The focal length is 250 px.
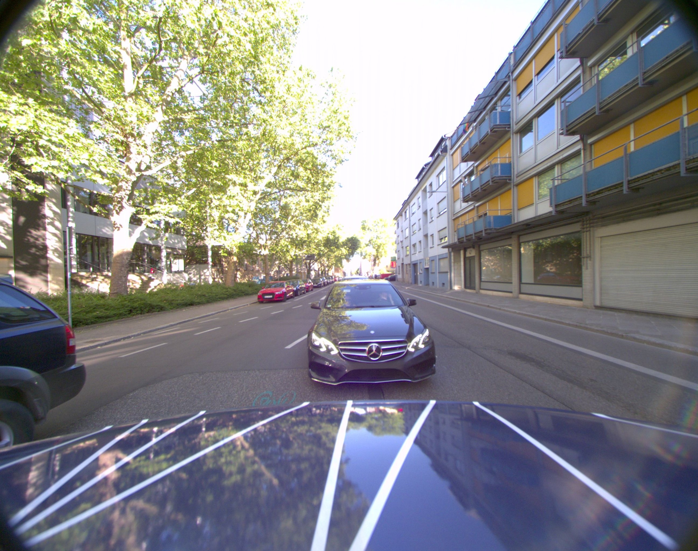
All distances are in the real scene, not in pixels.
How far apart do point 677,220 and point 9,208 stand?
26.1 meters

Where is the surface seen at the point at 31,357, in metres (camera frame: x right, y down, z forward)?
(-2.81, 0.70, 2.17)

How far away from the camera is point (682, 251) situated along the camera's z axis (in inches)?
256

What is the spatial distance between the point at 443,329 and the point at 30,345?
25.7ft

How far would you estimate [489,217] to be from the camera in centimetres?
1308

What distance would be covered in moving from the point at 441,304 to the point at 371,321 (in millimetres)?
10816

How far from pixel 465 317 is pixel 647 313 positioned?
16.2 ft

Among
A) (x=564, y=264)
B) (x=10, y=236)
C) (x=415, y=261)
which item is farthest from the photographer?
(x=415, y=261)

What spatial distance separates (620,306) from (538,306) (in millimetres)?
2886

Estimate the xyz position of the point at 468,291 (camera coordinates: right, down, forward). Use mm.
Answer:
(8942, 984, 18484)

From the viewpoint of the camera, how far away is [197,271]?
4085 centimetres

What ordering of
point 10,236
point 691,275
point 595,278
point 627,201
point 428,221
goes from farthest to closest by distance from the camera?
point 428,221 → point 10,236 → point 595,278 → point 627,201 → point 691,275

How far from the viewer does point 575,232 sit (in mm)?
9592

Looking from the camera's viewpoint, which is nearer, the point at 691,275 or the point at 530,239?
the point at 691,275

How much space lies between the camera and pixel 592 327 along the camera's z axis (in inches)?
277

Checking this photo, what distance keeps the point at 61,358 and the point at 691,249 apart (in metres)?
12.4

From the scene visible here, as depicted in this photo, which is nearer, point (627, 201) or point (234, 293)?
point (627, 201)

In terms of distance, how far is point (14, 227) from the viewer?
40.1 feet

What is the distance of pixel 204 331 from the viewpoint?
8441 mm

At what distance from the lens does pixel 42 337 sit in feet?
7.58

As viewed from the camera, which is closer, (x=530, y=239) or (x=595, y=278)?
(x=595, y=278)

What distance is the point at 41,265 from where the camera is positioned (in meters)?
13.2

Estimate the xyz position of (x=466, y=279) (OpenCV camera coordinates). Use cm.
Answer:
(898, 9, 1889)
